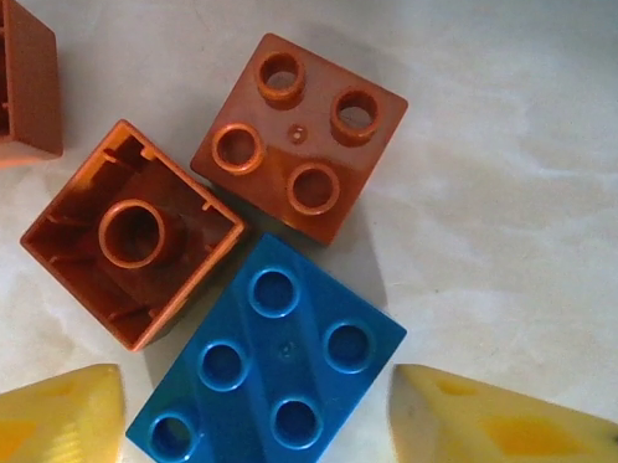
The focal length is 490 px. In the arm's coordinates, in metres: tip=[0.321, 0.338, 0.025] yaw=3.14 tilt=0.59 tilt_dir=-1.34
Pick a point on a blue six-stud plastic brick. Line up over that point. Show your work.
Blue six-stud plastic brick: pixel (273, 368)
Going straight down, the gripper lands at: (257, 389)
Gap right in the picture ≈ 0.004 m
Gap up in the picture ≈ 0.005 m
Picture right, in the arm's axes = (cos(yaw), sin(yaw)) = (cos(3.14), sin(3.14)) = (-1.000, 0.002)
Picture up, in the arm's axes = (-sin(yaw), cos(yaw)) = (-0.002, -1.000)
Move = gap right * picture right + gap up * picture up = 0.004 * (-1.000, 0.002) + 0.005 * (-0.002, -1.000) = (-0.004, -0.005) m
New position = tip + move = (0.321, 0.338) + (-0.004, -0.005) = (0.317, 0.333) m
Distance to move = sqrt((-0.004)^2 + (-0.005)^2) = 0.006 m
Already lined up (within 0.02 m)? 0.006 < 0.02, so yes
